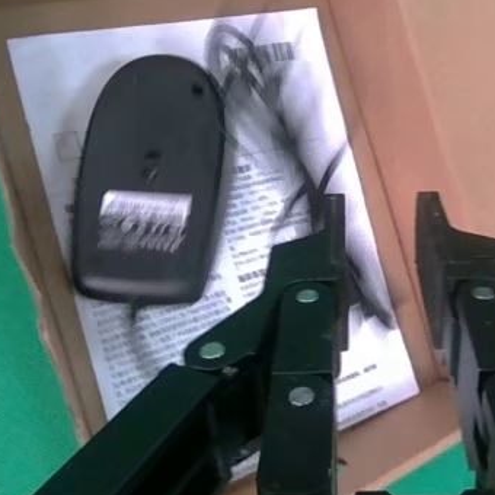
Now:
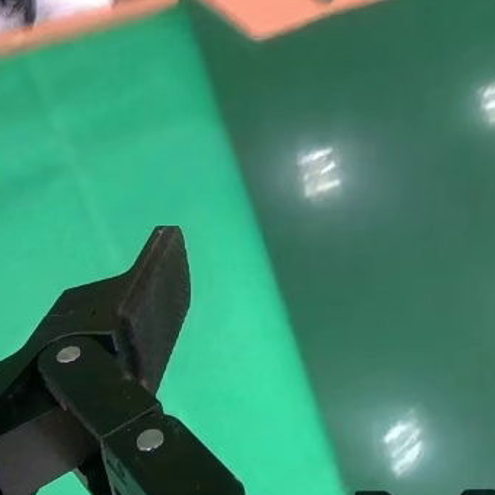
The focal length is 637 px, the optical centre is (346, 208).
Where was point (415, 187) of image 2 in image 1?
out of view
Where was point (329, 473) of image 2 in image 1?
out of view
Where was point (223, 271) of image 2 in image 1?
out of view
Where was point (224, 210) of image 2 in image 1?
out of view
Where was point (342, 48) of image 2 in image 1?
out of view
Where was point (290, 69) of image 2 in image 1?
out of view
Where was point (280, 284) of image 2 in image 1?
out of view
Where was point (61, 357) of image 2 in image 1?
on the gripper
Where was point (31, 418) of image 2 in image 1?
on the gripper
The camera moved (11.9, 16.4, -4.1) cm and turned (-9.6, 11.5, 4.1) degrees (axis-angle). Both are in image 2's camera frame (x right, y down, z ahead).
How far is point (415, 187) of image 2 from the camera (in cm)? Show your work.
Same point in image 1: out of view, so can't triangulate
Estimated depth ≈ 55.4 cm
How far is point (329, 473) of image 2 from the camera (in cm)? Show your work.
Same point in image 1: out of view, so can't triangulate
Estimated depth ≈ 48.6 cm
